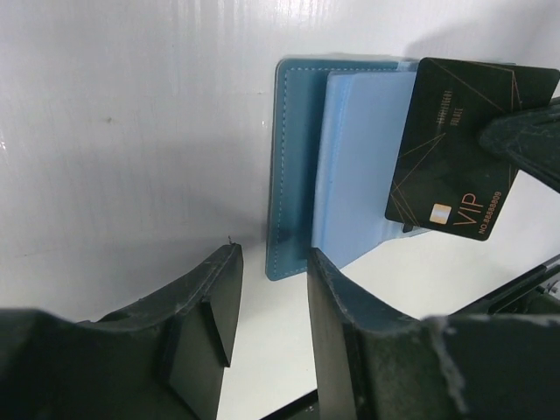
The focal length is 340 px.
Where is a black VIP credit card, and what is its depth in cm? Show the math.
Pixel: (450, 187)
Opposite edges: (452, 232), (490, 63)
Apparent size = sqrt((490 - 452)^2 + (232 - 63)^2) = 173 px
True size ≈ 8.1 cm
Distance = focal length * true size / apparent size = 340 * 8.1 / 173 = 15.9 cm
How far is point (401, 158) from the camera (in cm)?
17.3
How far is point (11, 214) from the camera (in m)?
0.101
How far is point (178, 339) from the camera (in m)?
0.064
